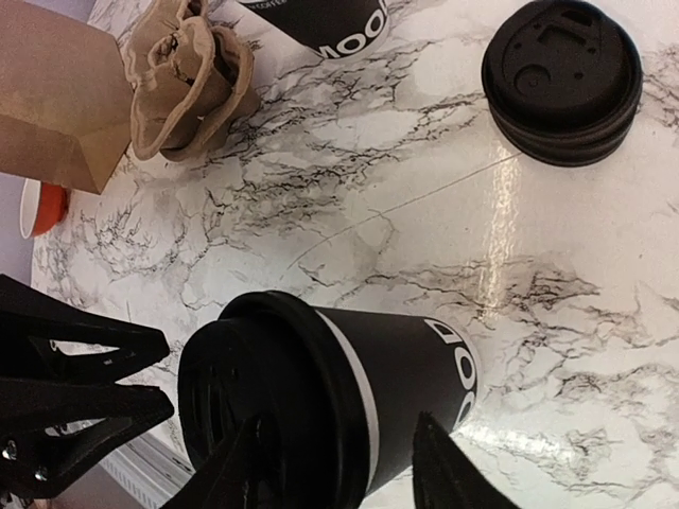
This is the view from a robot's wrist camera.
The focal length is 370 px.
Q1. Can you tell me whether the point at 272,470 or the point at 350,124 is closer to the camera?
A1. The point at 272,470.

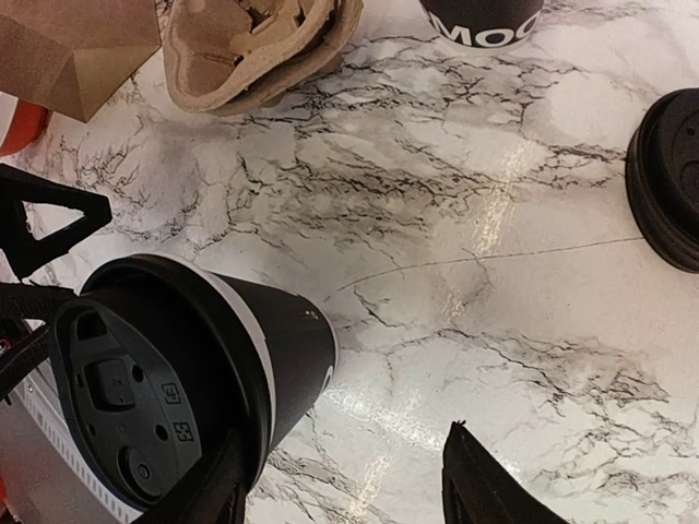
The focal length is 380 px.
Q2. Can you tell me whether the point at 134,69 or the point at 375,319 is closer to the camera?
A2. The point at 375,319.

